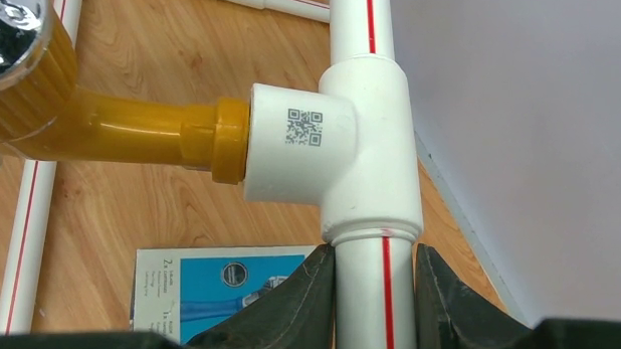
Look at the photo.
1. need to line the fingers up with the white pipe @ (15,311), which way, left or right?
1) left
2) right
1)
2. Forward distance along the gripper's axis, fingertips to the white pipe @ (15,311)?
1) 9 cm
2) 6 cm
3) 13 cm
1)
